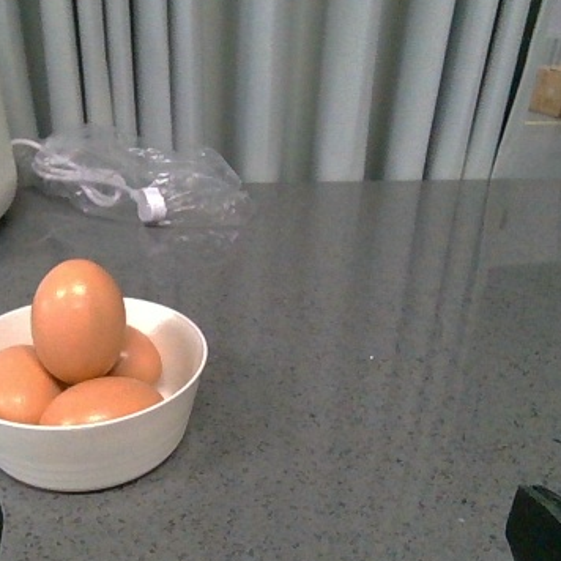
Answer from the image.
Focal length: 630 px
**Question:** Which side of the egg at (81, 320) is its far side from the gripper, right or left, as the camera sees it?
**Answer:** Left

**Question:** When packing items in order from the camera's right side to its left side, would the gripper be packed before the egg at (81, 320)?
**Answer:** Yes

